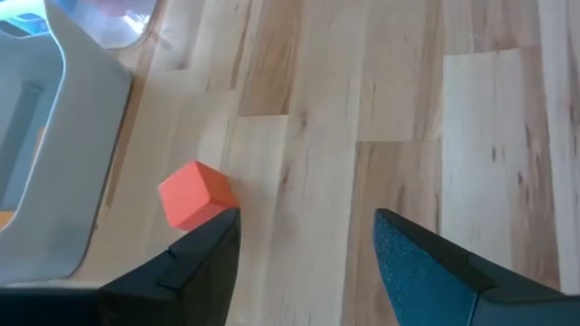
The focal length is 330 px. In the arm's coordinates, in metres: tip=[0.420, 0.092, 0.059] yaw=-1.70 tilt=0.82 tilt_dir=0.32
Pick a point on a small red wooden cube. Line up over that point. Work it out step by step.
Small red wooden cube: at (195, 194)
Going straight down, the gripper lands at: (360, 251)
Gap right in the image ~ -0.081 m
Gap up in the image ~ 0.031 m
Image right, in the arm's axes = (cos(yaw), sin(yaw)) = (cos(-1.70), sin(-1.70)) = (-0.129, -0.992)
Image up, in the arm's axes = (-sin(yaw), cos(yaw)) = (0.992, -0.129)
Move = gap right * image right + gap up * image up = -0.081 * (-0.129, -0.992) + 0.031 * (0.992, -0.129) = (0.041, 0.076) m
Goal = tip + move = (0.420, 0.092) + (0.041, 0.076) = (0.461, 0.168) m
Length of the move = sqrt(0.041**2 + 0.076**2) = 0.086 m
Lined up before moving (within 0.02 m)? 0.086 >= 0.02, so no
